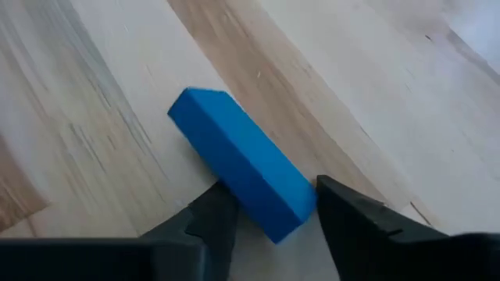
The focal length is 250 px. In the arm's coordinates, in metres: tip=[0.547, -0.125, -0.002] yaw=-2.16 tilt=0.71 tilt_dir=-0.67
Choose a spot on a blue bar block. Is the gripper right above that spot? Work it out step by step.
Blue bar block: pixel (238, 168)
Where the gripper would land: (278, 186)
Error right in the picture ≈ -0.018 m
Error up in the picture ≈ 0.001 m
Picture right, in the arm's axes = (cos(yaw), sin(yaw)) = (cos(-2.16), sin(-2.16)) = (-0.556, -0.831)
Picture up, in the arm's axes = (-sin(yaw), cos(yaw)) = (0.831, -0.556)
Move = error right × picture right + error up × picture up = -0.018 × (-0.556, -0.831) + 0.001 × (0.831, -0.556) = (0.011, 0.014) m
Goal = tip + move = (0.547, -0.125) + (0.011, 0.014) = (0.558, -0.111) m
Length of the move = √(0.011² + 0.014²) = 0.018 m
Lined up (within 0.02 m)? 0.018 < 0.02, so yes
